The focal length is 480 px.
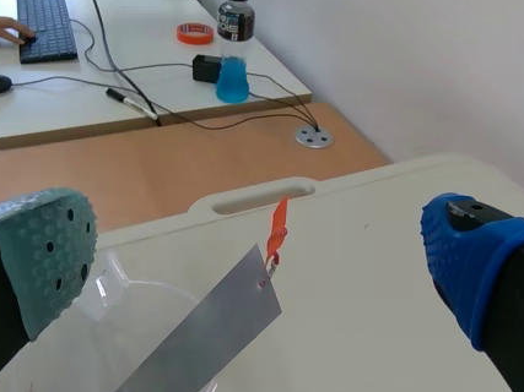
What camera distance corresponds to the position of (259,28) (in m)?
1.26

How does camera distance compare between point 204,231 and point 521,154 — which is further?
point 521,154

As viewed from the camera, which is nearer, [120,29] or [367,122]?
[367,122]

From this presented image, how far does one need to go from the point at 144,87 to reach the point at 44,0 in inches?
19.95

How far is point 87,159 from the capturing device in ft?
2.73

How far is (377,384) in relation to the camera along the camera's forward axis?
12.45 inches

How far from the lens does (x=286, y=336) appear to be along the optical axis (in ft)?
1.12

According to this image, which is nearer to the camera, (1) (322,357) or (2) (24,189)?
(1) (322,357)

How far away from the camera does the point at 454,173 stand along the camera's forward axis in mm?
504

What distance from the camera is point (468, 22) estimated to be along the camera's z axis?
67.1 cm

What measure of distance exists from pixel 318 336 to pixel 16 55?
1.00 m

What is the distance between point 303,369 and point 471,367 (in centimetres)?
12.1

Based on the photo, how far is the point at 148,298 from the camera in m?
0.26

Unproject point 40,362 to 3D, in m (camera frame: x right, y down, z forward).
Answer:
(-0.108, 0.082, 0.244)

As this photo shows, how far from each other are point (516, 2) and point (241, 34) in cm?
48.4

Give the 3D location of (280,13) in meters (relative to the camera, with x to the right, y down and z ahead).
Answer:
(0.045, -0.438, 1.146)

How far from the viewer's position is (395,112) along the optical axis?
0.86 meters
